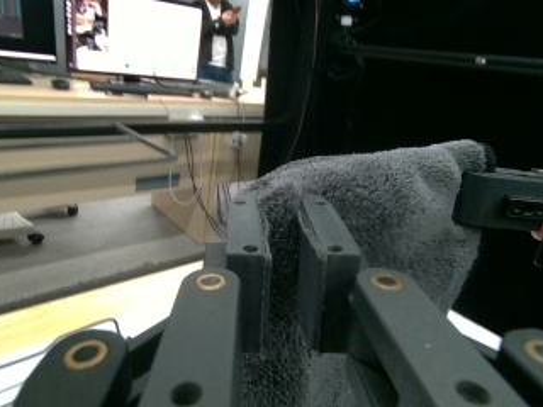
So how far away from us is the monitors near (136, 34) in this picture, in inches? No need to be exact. Looks like 64 in.
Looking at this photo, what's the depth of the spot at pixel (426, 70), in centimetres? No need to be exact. I'd estimate 133 cm.
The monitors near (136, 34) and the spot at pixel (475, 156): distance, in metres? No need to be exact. Close to 1.78 m.
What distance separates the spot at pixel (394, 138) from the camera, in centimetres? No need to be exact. Maybe 147 cm.
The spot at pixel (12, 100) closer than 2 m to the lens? Yes.
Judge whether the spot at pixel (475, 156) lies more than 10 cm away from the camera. Yes.
